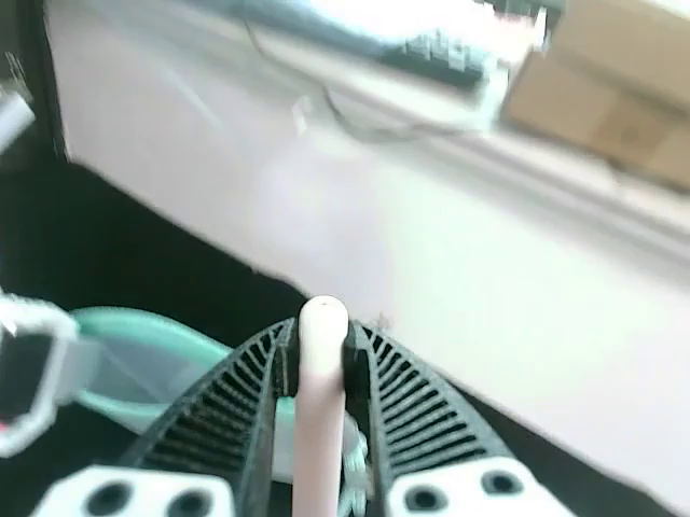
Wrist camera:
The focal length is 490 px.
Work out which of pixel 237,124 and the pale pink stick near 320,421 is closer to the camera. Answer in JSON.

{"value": "pale pink stick near 320,421"}

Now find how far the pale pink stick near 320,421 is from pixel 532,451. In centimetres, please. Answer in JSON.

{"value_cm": 41.8}

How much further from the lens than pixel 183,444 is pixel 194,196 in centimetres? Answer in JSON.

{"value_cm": 52.0}

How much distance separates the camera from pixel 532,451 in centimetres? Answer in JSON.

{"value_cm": 47.6}

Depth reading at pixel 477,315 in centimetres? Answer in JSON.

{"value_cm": 47.2}

